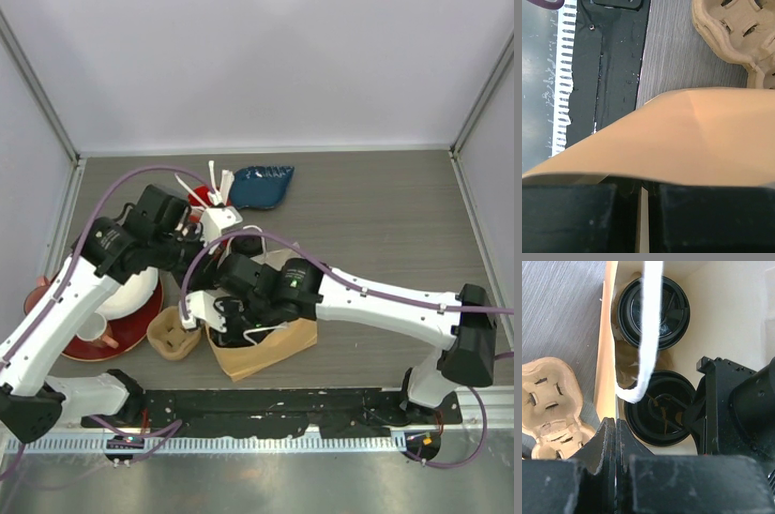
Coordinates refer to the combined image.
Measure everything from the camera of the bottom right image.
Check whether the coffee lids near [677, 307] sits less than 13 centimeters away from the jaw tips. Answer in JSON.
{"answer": false}
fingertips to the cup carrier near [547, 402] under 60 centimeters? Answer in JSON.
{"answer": true}
